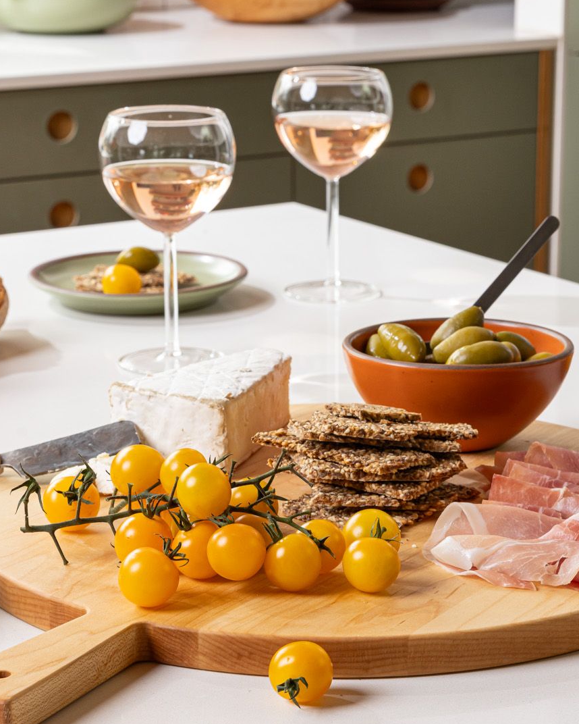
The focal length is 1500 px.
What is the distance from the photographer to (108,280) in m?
1.43

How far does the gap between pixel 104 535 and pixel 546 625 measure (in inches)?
10.6

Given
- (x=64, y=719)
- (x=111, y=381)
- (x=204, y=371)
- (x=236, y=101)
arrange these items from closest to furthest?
(x=64, y=719) < (x=204, y=371) < (x=111, y=381) < (x=236, y=101)

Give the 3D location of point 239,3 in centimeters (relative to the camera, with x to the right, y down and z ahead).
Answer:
(-11, -78, 324)

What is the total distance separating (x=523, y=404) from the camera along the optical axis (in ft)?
3.30

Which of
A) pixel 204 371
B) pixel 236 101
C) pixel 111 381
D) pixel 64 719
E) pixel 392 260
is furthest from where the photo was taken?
pixel 236 101

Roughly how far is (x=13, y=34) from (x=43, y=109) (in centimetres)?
57

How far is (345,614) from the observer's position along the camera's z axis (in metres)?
0.78

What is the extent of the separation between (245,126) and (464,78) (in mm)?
516

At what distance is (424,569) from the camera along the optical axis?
84 cm

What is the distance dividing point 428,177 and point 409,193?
0.06 metres

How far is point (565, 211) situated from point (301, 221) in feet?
4.77

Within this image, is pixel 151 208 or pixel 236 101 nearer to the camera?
pixel 151 208

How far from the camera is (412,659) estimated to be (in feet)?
2.50

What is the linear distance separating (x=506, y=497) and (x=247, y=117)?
2.03m

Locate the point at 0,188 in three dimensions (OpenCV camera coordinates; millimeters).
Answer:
(-518, -311, 2674)

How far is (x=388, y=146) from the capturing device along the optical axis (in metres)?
2.99

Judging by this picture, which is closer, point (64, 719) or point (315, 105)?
point (64, 719)

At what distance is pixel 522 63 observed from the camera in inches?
123

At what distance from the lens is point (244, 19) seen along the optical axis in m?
3.29

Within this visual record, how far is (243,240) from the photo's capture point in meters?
1.75

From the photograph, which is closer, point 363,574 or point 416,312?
point 363,574

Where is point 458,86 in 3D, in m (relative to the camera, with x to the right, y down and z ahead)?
(0.35, -0.57, 3.07)
